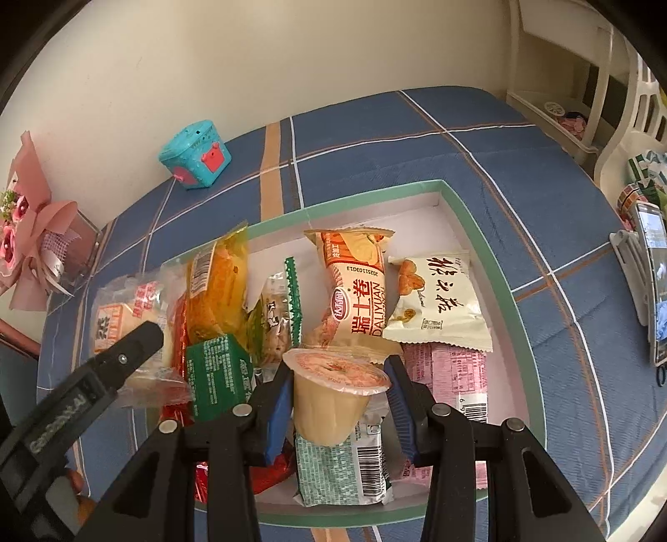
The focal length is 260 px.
The estimated depth of the small jelly cup at (334, 395) from the camera is 91mm.
The spot at pixel (481, 137) sits 253mm from the camera.
In the depth comparison of the teal cube-shaped toy at (194, 155) and the green-speckled packet at (337, 467), the closer one is the green-speckled packet.
The range from the camera to the yellow packet at (217, 283) is 176mm.
